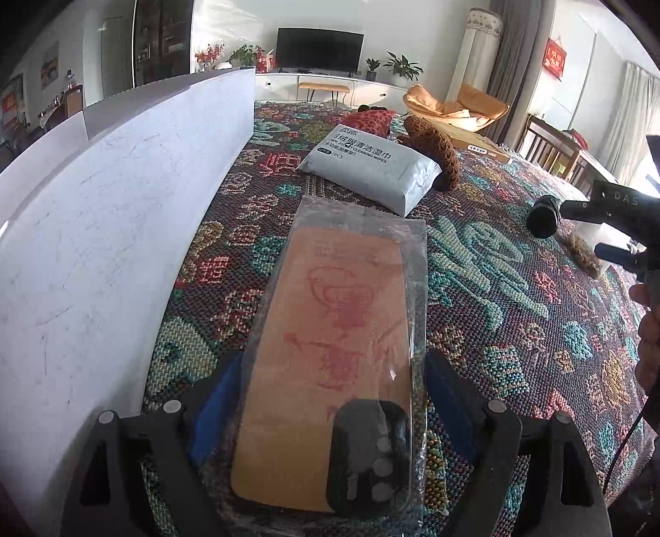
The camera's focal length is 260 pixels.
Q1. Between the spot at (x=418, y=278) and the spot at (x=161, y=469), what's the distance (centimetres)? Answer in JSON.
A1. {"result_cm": 14.0}

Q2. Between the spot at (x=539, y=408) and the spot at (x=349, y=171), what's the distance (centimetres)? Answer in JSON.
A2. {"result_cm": 24.5}

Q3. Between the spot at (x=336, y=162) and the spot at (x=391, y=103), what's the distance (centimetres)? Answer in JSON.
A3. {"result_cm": 283.4}

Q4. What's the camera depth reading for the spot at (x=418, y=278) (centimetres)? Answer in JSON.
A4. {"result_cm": 13.7}

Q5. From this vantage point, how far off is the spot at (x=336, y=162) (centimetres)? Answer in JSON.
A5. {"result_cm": 23.0}

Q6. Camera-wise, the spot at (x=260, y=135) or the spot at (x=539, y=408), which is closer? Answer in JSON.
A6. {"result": "spot at (x=539, y=408)"}

